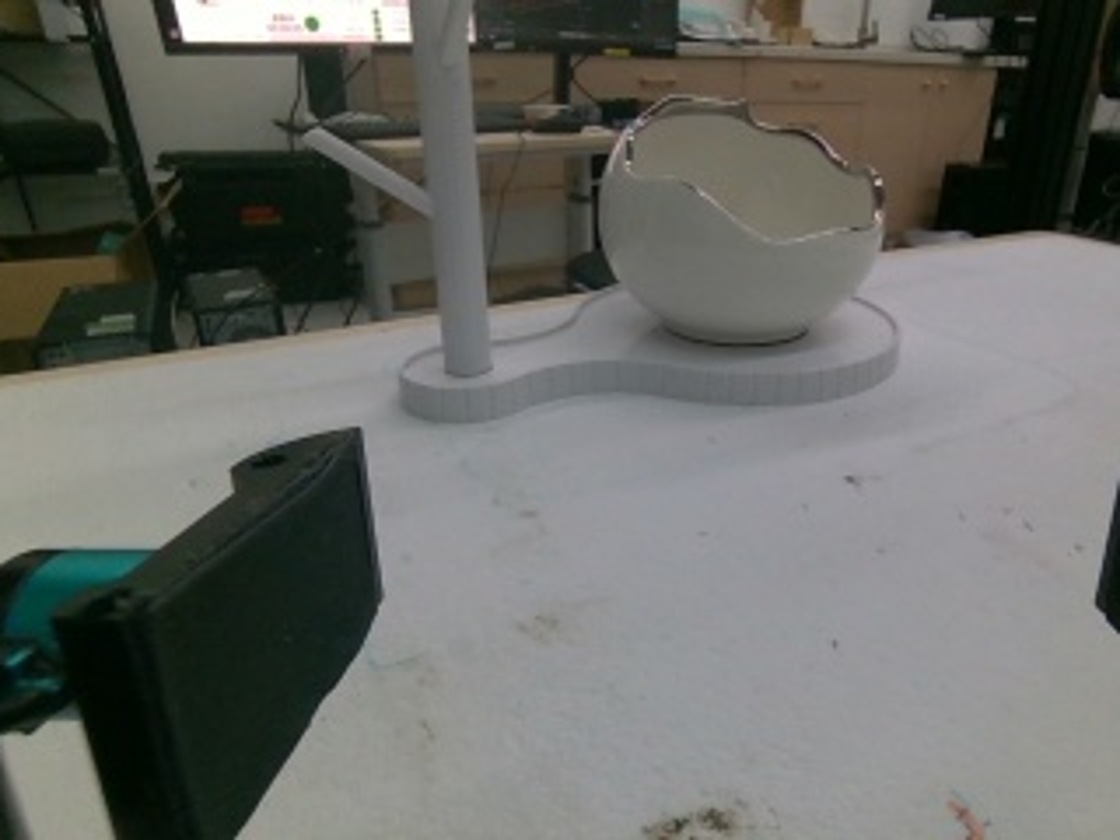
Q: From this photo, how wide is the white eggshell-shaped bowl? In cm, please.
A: 12.5 centimetres
